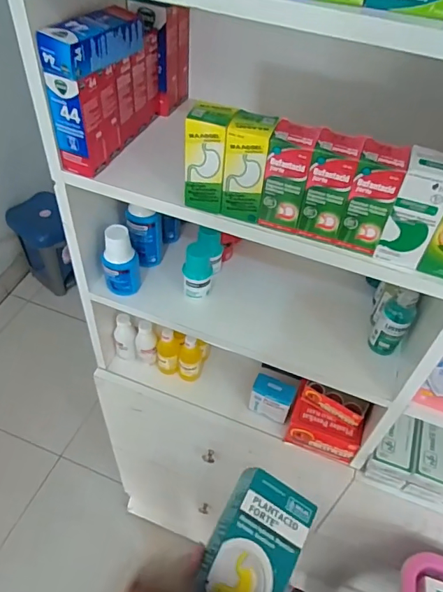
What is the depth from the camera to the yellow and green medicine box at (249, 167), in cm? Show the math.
Edge pixels: (255, 113), (233, 218)
Real size across the view ≈ 11.3 cm
Size in pixels = √((255 - 233)² + (218 - 113)²) = 107 px
Focal length ≈ 460 px
Distance from the camera = focal length · real size / size in pixels = 460 · 11.3 / 107 = 48.6 cm
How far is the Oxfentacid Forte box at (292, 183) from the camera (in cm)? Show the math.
Edge pixels: (298, 123), (273, 228)
Real size across the view ≈ 11.2 cm
Size in pixels = √((298 - 273)² + (228 - 123)²) = 108 px
Distance from the camera = focal length · real size / size in pixels = 460 · 11.2 / 108 = 47.7 cm
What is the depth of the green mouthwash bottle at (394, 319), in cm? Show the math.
Edge pixels: (400, 287), (384, 355)
Real size across the view ≈ 9.7 cm
Size in pixels = √((400 - 384)² + (355 - 287)²) = 70 px
Distance from the camera = focal length · real size / size in pixels = 460 · 9.7 / 70 = 63.7 cm
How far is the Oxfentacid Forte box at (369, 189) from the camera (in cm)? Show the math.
Edge pixels: (388, 144), (358, 252)
Real size across the view ≈ 11.2 cm
Size in pixels = √((388 - 358)² + (252 - 144)²) = 112 px
Distance from the camera = focal length · real size / size in pixels = 460 · 11.2 / 112 = 46.0 cm
